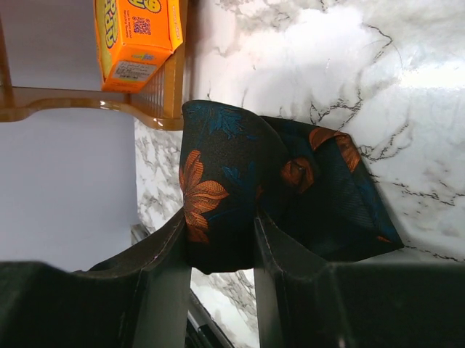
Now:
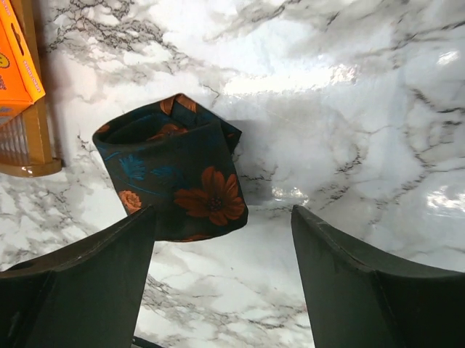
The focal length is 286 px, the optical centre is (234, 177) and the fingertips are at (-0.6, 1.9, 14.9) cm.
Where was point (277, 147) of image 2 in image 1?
out of view
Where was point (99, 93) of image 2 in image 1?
[235, 44]
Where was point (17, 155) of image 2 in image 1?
[157, 107]
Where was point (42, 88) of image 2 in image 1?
[181, 35]
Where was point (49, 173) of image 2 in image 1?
[175, 129]
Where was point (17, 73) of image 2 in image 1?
[166, 19]
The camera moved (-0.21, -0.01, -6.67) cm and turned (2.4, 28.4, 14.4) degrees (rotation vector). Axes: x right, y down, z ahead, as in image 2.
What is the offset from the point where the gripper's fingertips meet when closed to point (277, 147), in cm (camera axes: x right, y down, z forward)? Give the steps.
Match in image 1: out of view, so can't triangulate
Depth ≈ 19.0 cm
Right of the camera = (x - centre x) × depth / focal length = (277 - 234) × 19.0 / 286 = 2.9 cm
Down from the camera = (y - centre y) × depth / focal length = (147 - 177) × 19.0 / 286 = -2.0 cm
Offset = (right, down, depth) - fingertips = (2.9, -2.0, 19.0) - (-0.6, 1.9, 14.9) = (3.5, -3.9, 4.1) cm
Between the fingers? no
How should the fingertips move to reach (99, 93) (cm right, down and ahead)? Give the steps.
Match in image 1: (235, 44)
Lens distortion: small
Corrected for the turn = (235, 44) rotated by (-2.4, -28.4, -14.4) degrees = (44, 62)
Shift in x = 44 - 99 = -55 px
Pixels from centre = 44 - 234 = -190 px
Depth = (focal length × move right - pixels from centre × move ahead) / shift = (286 × (-0.21) - (-190) × (-6.67)) / (-55) = (-60.06 - 1267.3) / (-55) = -1327.36 / (-55) = 24.1 cm
Right of the camera = (x - centre x) × depth / focal length = (99 - 234) × 24.1 / 286 = -11.4 cm
Down from the camera = (y - centre y) × depth / focal length = (93 - 177) × 24.1 / 286 = -7.1 cm
Offset = (right, down, depth) - fingertips = (-11.4, -7.1, 24.1) - (-0.6, 1.9, 14.9) = (-10.8, -9.0, 9.2) cm
Between the fingers? no
